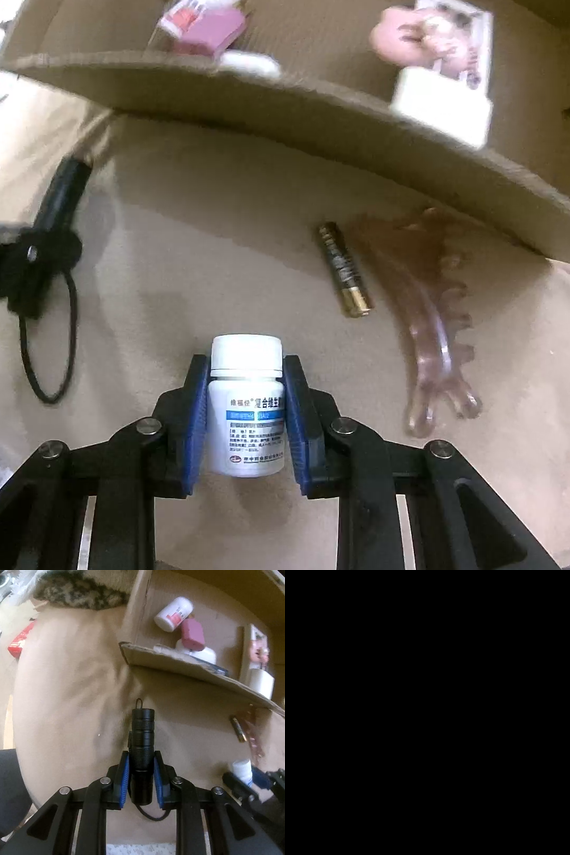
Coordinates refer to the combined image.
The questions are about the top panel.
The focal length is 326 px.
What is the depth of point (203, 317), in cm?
14.0
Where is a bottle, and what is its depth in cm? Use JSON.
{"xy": [248, 406], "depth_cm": 9.8}
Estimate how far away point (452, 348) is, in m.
0.12
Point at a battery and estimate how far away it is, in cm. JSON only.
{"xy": [345, 268], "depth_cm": 13.4}
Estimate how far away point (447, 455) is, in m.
0.06
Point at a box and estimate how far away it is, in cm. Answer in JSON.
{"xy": [302, 98], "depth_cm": 6.8}
